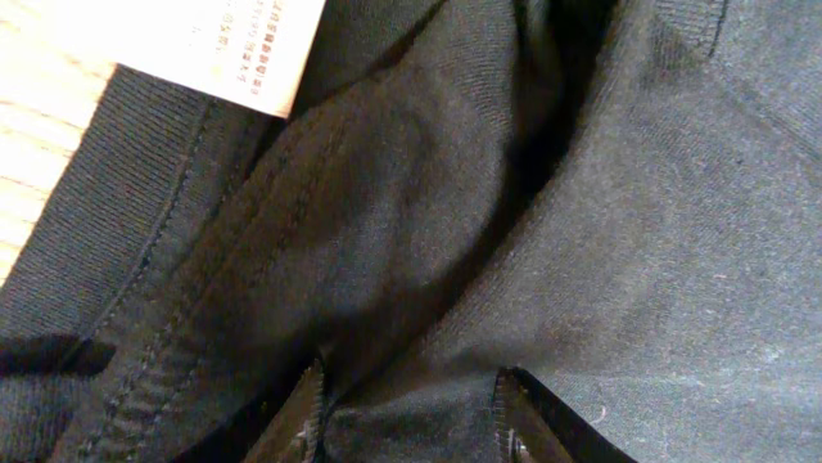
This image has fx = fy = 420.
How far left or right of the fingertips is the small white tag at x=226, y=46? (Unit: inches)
1.3 in left.
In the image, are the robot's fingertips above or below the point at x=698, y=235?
Below.
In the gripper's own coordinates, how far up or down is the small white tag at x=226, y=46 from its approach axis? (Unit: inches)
2.7 in up.
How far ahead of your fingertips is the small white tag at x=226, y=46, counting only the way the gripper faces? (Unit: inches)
~0.5 in.
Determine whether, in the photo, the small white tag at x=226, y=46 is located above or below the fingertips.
Above.
